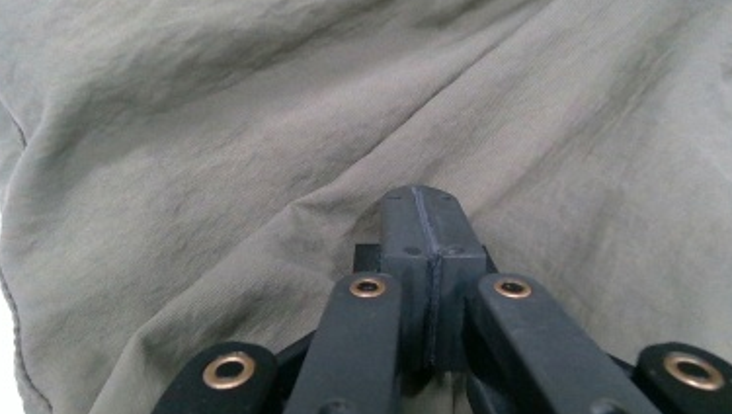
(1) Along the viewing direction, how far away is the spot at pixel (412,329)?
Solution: 8.6cm
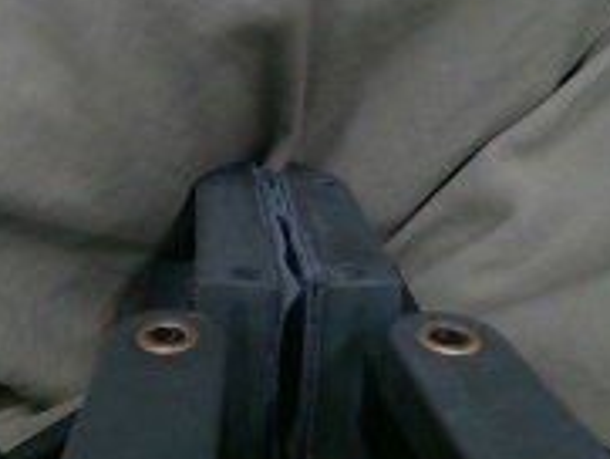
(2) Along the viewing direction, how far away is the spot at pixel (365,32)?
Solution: 12.1cm
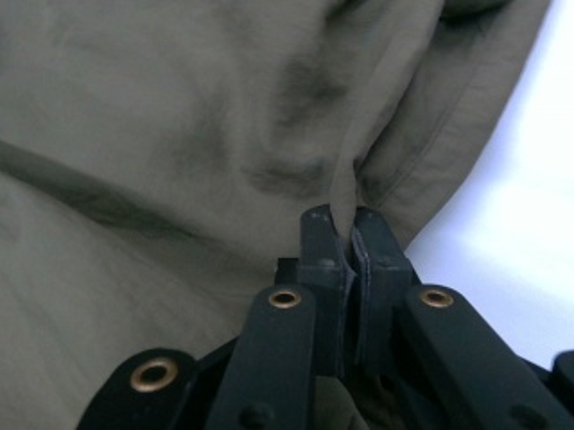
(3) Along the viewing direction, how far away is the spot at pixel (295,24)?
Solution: 14.3cm
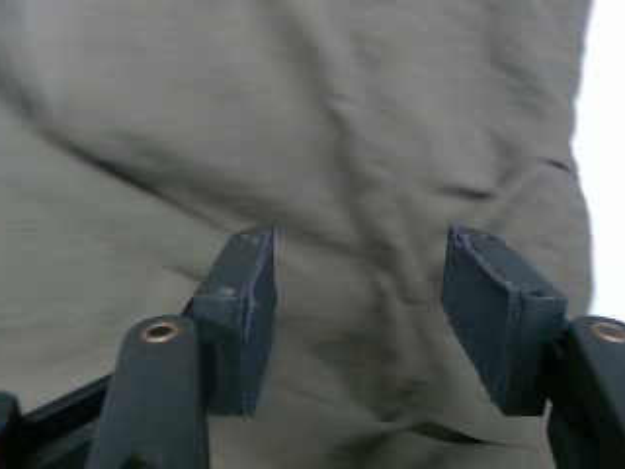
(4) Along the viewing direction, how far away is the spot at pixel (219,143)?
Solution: 15.1cm
